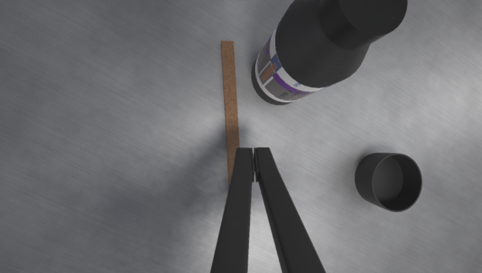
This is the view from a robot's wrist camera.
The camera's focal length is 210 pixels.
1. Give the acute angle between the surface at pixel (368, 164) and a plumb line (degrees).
2
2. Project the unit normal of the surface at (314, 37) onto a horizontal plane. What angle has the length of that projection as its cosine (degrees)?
30
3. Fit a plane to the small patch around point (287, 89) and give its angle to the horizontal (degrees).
90
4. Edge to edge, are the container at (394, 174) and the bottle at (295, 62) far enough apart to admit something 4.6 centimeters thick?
Yes.
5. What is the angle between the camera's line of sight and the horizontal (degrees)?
80
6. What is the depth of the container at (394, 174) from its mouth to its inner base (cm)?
1.6
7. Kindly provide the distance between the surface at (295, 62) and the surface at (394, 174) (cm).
15.8
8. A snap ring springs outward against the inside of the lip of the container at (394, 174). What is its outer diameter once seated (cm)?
4.6
